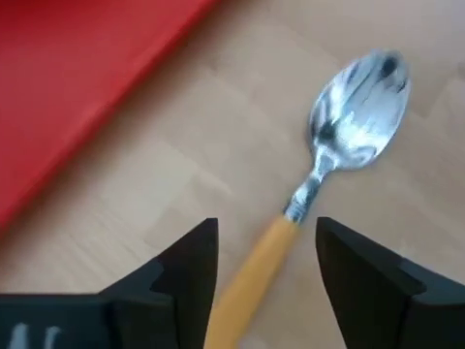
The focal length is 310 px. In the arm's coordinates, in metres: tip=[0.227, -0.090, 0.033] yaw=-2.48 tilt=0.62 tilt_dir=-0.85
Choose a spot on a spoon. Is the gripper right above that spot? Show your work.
Spoon: pixel (336, 137)
Where the gripper would land: (263, 236)
Error right in the image ≈ 0.035 m
Error up in the image ≈ 0.046 m
Image right, in the arm's axes = (cos(yaw), sin(yaw)) = (cos(-2.48), sin(-2.48)) = (-0.789, -0.614)
Image up, in the arm's axes = (-sin(yaw), cos(yaw)) = (0.614, -0.789)
Move = error right · image right + error up · image up = 0.035 · (-0.789, -0.614) + 0.046 · (0.614, -0.789) = (0.001, -0.058) m
New position = tip + move = (0.227, -0.090) + (0.001, -0.058) = (0.228, -0.148) m
Distance to move = √(0.001² + (-0.058)²) = 0.058 m
Lined up (within 0.02 m)? 0.058 ≥ 0.02, so no
